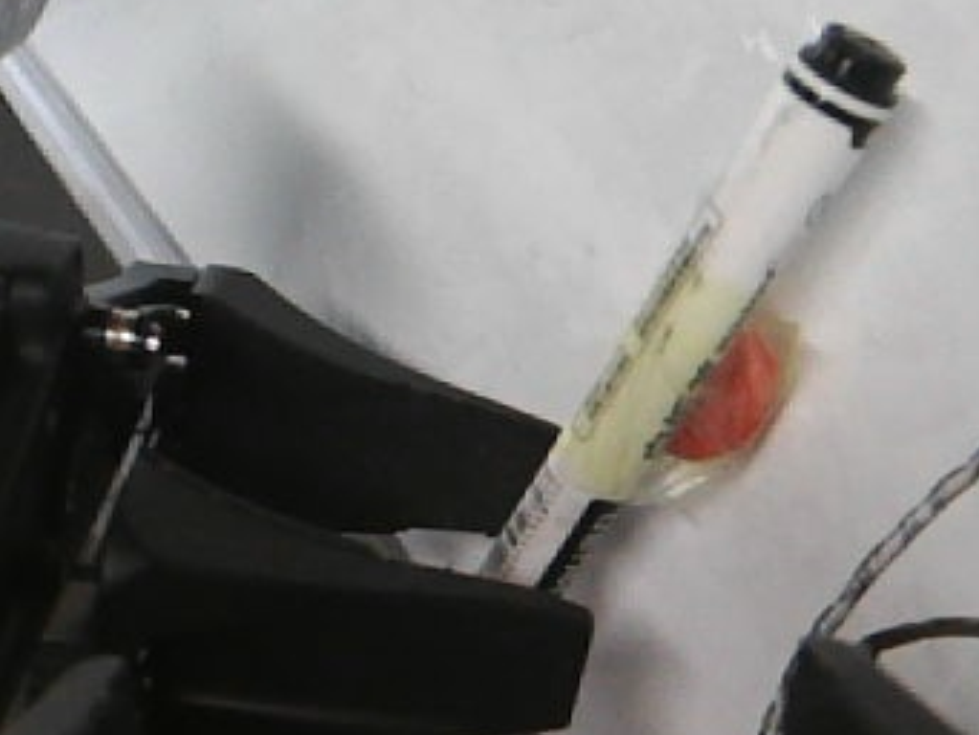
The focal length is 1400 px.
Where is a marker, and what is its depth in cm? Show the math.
Location: (690, 389)
Edge pixels: (612, 513), (893, 56)
Size in the image = √((893 − 612)² + (513 − 56)²) = 536 px
Physical size ≈ 8.5 cm
Depth = focal length × physical size / size in the image = 1400 × 8.5 / 536 = 22.2 cm
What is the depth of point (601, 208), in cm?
26.0
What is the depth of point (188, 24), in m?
0.373
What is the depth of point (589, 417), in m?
0.229
